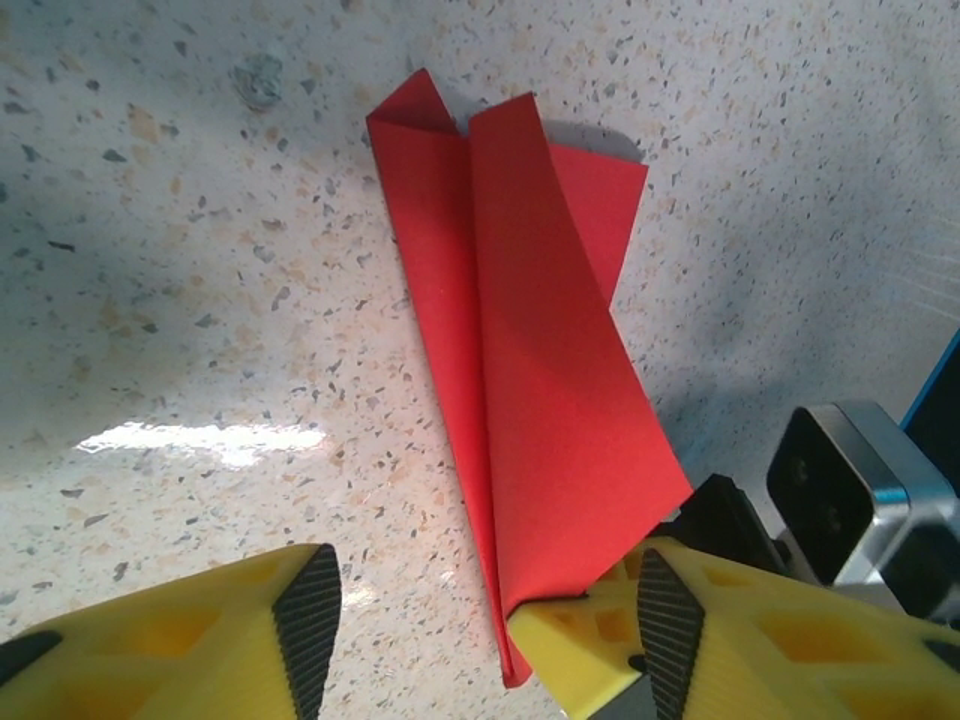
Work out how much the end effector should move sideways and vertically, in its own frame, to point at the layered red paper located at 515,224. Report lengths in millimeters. right: 5, then up: 45
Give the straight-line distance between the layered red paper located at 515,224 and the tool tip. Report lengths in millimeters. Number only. 63
